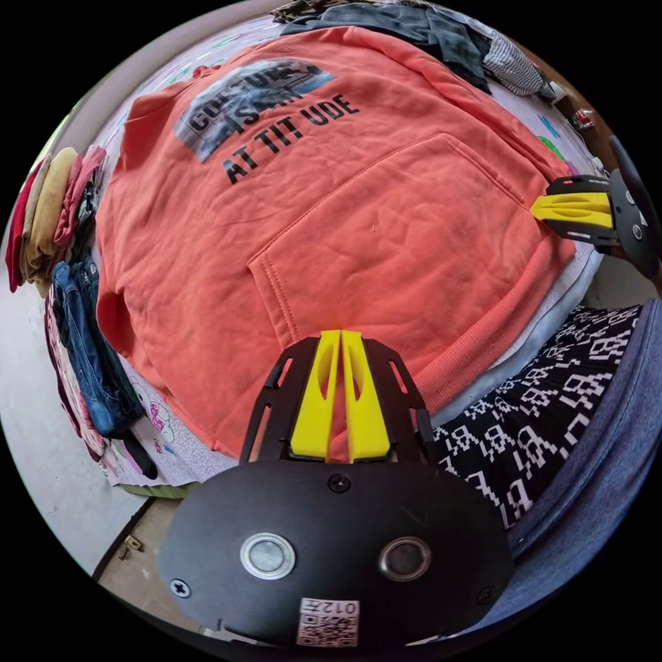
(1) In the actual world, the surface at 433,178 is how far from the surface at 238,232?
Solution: 22.5 cm
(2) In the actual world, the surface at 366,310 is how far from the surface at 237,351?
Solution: 14.8 cm
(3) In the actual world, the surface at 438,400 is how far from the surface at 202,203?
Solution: 37.6 cm
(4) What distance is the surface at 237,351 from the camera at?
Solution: 20.3 cm
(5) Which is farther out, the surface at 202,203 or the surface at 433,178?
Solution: the surface at 202,203
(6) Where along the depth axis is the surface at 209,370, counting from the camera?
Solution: 20.3 cm
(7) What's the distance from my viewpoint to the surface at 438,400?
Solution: 19.6 cm
